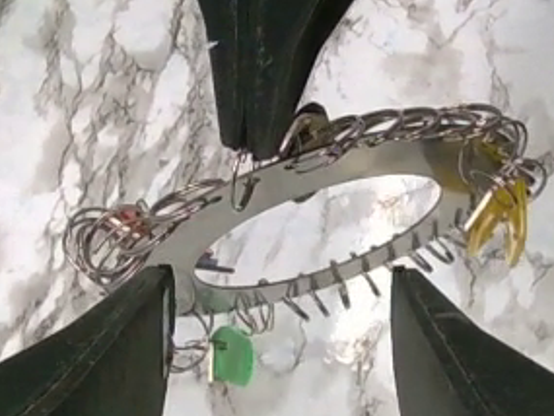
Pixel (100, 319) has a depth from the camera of 4.5 in.
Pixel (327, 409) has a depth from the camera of 16.8 in.
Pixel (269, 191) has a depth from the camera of 7.5 in.
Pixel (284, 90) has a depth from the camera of 6.3 in.
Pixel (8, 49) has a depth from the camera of 22.3 in.
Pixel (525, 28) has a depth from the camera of 19.6 in.
